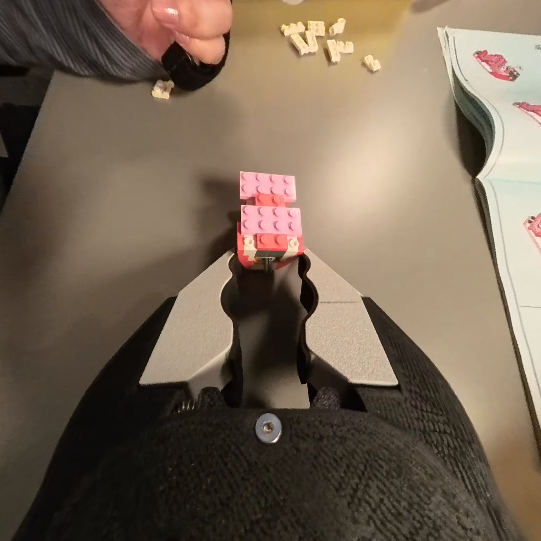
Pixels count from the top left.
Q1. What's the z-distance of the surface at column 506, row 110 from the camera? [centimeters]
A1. That's 17.6 cm.

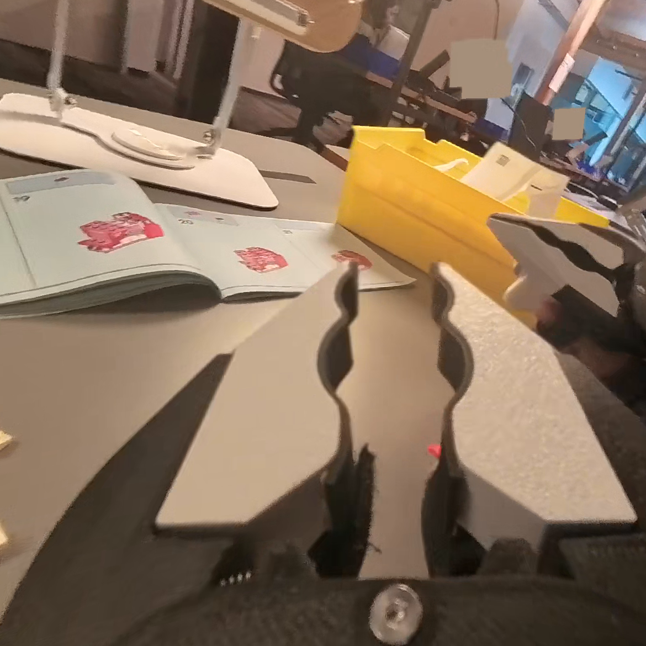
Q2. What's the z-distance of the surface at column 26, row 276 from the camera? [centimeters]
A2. That's 24.4 cm.

